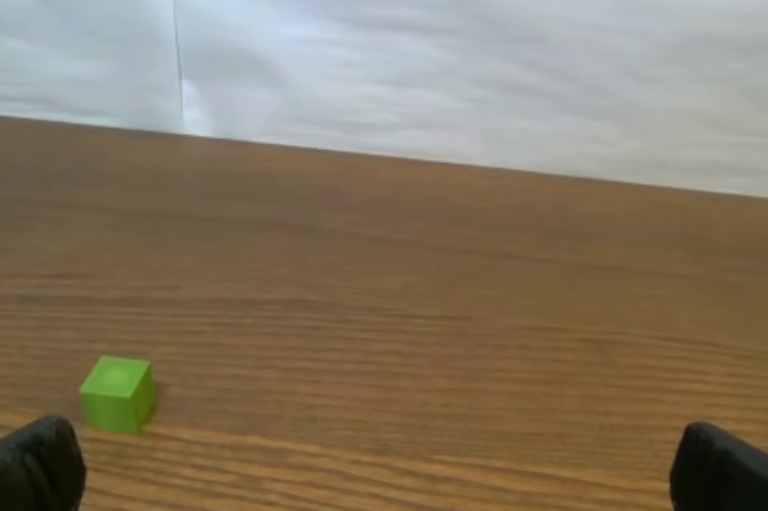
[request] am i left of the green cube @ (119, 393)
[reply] No.
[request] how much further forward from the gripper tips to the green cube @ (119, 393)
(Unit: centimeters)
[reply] 13.4 cm.
